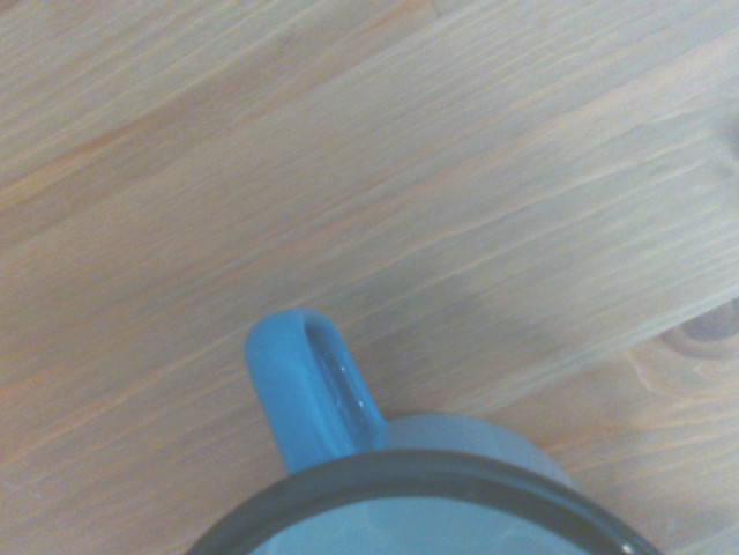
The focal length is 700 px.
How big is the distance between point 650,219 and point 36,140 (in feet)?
0.51

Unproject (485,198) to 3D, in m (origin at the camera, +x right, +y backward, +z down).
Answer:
(0.028, -0.170, -0.019)

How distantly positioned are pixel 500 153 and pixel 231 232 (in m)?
0.07

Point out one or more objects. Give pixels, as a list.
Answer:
- mug (404, 487)

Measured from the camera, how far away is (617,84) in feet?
0.55

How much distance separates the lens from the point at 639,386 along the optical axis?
0.545ft

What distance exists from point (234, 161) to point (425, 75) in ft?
0.17

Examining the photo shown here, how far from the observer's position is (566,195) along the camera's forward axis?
0.17 meters

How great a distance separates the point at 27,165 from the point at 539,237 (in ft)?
0.43

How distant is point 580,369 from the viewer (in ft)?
0.55

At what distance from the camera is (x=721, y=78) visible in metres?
0.17

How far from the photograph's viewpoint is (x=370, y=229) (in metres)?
0.17

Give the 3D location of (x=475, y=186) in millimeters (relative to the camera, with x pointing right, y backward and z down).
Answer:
(26, -171, -22)

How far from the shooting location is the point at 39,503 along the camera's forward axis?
0.18m

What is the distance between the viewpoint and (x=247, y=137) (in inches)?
6.97
